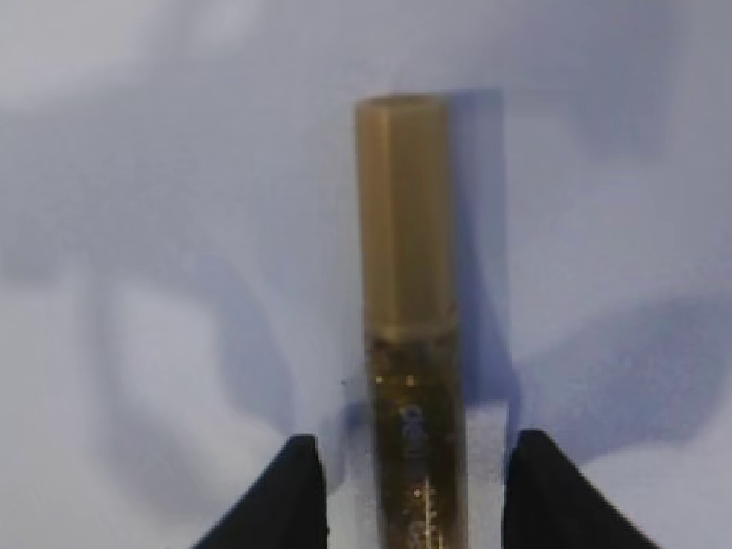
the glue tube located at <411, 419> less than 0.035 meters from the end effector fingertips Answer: yes
